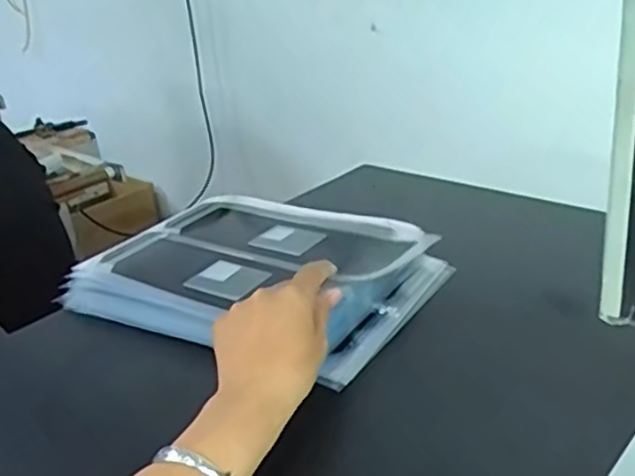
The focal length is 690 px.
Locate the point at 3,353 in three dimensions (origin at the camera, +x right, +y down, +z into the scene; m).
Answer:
(-0.253, 0.094, 0.570)

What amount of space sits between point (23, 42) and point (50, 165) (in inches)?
24.99

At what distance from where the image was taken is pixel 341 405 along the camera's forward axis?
0.522 m

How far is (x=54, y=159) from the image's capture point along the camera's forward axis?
1.204 metres

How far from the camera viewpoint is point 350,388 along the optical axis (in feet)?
1.746

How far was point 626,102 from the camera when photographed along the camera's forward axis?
0.969 feet

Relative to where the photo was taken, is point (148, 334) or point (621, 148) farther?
point (148, 334)

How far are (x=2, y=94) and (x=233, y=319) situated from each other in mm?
1288

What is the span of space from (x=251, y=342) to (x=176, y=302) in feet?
0.612

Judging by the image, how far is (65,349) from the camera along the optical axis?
58.8cm

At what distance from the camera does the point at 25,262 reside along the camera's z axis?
1.035 meters

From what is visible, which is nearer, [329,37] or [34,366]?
[34,366]

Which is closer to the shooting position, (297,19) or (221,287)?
(221,287)

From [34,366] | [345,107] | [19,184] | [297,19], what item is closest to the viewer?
[34,366]

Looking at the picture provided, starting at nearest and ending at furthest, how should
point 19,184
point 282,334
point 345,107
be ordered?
point 282,334 < point 19,184 < point 345,107

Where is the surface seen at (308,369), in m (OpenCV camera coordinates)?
(-0.006, 0.088, 0.461)

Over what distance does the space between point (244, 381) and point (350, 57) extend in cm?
131.3

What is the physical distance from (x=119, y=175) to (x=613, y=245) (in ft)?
3.569

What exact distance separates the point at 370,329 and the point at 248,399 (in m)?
0.180

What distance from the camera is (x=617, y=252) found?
0.326 metres

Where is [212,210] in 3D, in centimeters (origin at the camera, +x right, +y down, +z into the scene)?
(-11.7, -3.1, 77.9)

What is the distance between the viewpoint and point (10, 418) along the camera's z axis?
22.76 inches

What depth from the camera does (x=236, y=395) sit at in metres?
0.438
